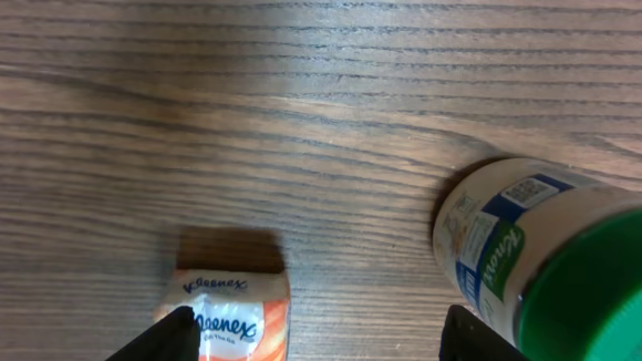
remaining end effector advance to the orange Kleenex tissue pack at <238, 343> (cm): 3.2
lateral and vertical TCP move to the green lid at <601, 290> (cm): 7.7 to the right and 1.1 up
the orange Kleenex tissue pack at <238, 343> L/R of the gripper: left
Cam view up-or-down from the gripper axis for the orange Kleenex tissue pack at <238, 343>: down
